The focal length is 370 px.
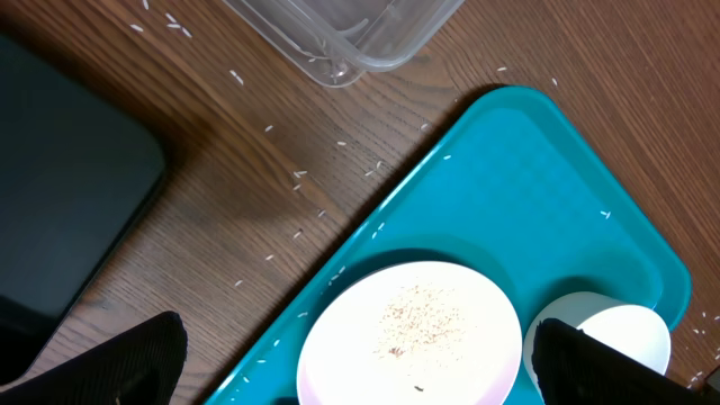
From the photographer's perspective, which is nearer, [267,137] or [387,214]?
[267,137]

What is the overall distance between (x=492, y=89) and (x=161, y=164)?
239 mm

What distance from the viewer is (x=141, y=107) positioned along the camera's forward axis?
0.756 feet

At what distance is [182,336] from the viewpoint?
94mm

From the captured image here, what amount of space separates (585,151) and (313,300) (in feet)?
0.793

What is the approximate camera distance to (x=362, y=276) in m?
0.285

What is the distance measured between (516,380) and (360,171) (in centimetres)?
24.9

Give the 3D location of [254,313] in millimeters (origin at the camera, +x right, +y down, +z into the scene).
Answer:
(-81, 84, 278)

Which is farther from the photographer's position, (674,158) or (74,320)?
(674,158)

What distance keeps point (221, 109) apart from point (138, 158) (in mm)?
61

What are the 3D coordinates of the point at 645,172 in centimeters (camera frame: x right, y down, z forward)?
(24.9, -2.7, 31.8)

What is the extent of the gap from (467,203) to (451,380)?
15.5 centimetres

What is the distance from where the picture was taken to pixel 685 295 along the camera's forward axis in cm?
34.0

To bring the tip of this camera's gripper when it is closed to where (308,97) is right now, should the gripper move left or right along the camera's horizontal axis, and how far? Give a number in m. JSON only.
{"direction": "left", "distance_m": 0.035}

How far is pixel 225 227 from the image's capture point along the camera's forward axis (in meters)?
0.258

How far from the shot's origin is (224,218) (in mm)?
257

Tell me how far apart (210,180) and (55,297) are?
0.430 ft

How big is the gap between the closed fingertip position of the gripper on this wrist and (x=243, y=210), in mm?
184

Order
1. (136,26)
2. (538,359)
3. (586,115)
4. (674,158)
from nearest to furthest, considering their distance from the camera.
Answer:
1. (538,359)
2. (136,26)
3. (586,115)
4. (674,158)

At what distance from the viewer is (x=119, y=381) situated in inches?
2.76

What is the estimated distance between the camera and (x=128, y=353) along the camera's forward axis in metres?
0.073

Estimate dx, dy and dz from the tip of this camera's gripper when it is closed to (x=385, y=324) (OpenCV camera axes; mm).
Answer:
(20, 61, 192)

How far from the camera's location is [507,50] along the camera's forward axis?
0.268 metres

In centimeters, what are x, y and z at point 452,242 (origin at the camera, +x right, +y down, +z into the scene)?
(7.3, 3.1, 29.4)

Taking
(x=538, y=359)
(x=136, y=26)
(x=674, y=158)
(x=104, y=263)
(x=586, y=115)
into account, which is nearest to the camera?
(x=538, y=359)

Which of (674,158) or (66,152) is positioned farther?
(674,158)

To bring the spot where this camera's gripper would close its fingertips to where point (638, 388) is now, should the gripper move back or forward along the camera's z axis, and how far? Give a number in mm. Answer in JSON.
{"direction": "back", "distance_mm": 34}
